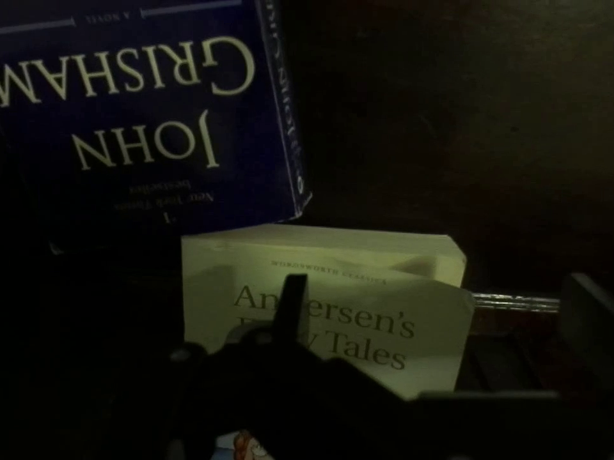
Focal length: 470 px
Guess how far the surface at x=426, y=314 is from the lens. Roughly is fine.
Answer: Measured from the camera, the surface at x=426, y=314 is 0.19 m away.
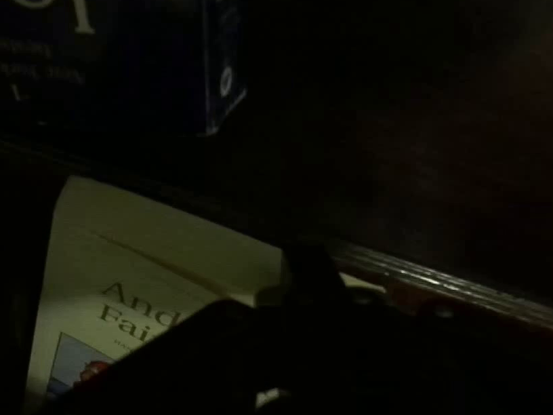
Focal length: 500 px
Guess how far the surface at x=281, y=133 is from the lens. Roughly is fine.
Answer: Measured from the camera, the surface at x=281, y=133 is 0.16 m away.
